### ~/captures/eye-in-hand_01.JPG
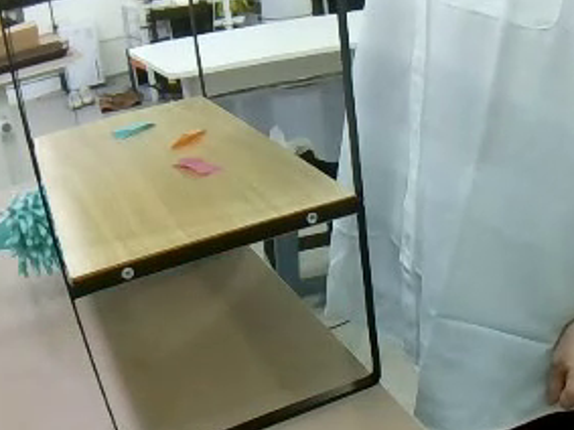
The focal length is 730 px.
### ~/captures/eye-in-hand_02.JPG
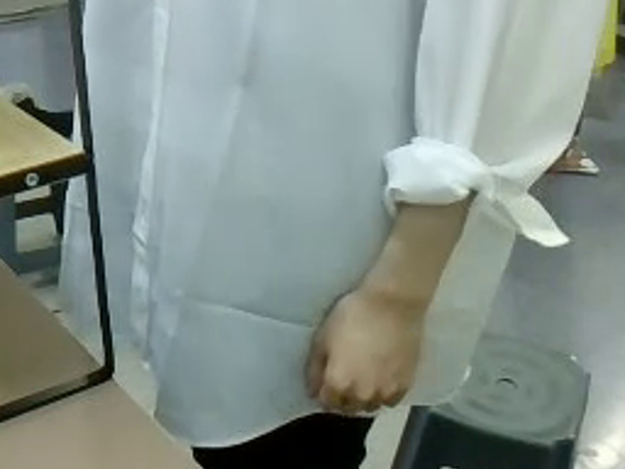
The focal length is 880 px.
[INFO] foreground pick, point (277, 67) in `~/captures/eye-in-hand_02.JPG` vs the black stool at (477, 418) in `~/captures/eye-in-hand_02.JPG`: Point (277, 67) in `~/captures/eye-in-hand_02.JPG`.
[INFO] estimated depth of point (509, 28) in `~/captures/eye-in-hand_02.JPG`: 23 in.
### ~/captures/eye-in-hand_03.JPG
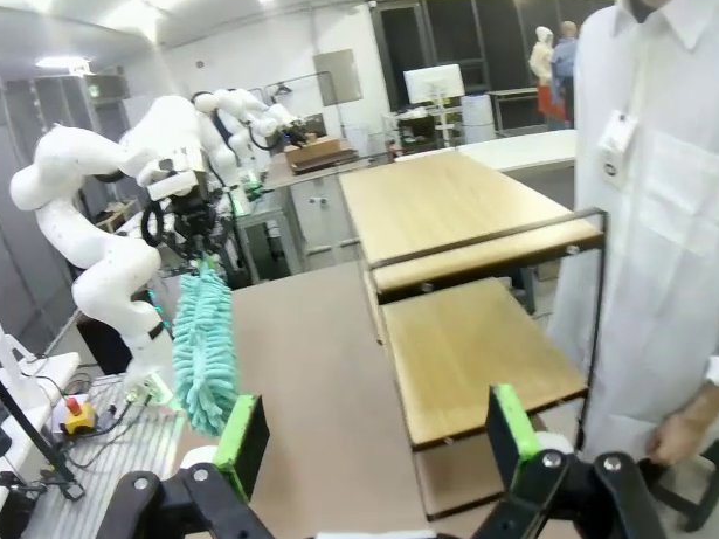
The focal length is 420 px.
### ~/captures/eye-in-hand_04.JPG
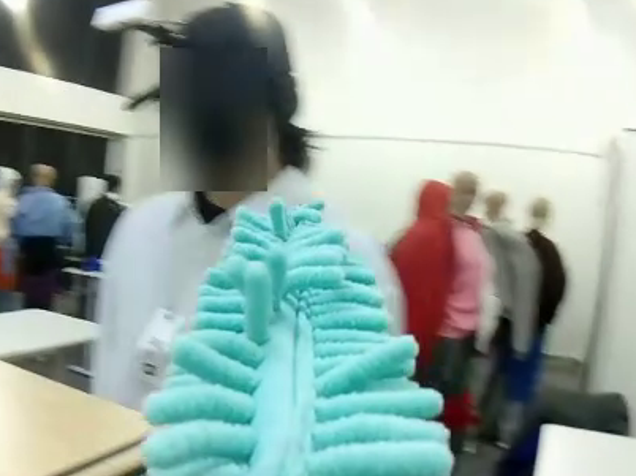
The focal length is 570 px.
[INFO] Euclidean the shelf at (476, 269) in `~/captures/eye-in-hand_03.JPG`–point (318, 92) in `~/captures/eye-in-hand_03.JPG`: 242 in.
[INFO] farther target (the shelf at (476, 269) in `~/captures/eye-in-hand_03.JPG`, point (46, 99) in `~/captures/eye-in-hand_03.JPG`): Point (46, 99) in `~/captures/eye-in-hand_03.JPG`.
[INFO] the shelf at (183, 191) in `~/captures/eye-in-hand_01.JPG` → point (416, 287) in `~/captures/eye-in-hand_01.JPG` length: 12 in.
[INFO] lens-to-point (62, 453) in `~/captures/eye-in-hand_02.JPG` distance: 20 in.
